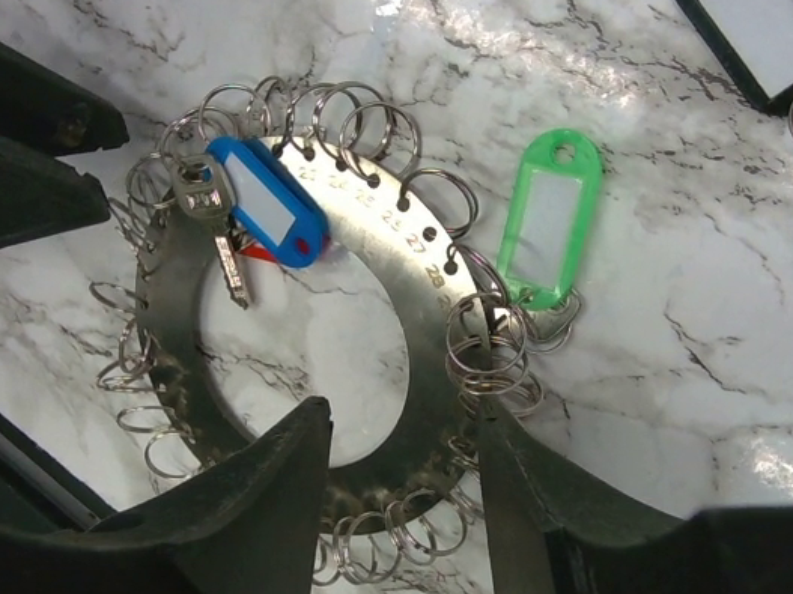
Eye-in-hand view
1. If you walked around to the far side and faced the camera, would the green key at x=560, y=172 be on your left or right relative to the black tag at x=768, y=21?
right
2. Which answer, left or right, is the true side of the gripper where the silver key at x=202, y=187 sits in the camera view?
left
3. Putting the black tag at x=768, y=21 and the silver key at x=202, y=187 in a lunchbox without changing their sideways order in the image, on which side does the silver key at x=202, y=187 end up: left or right?
left
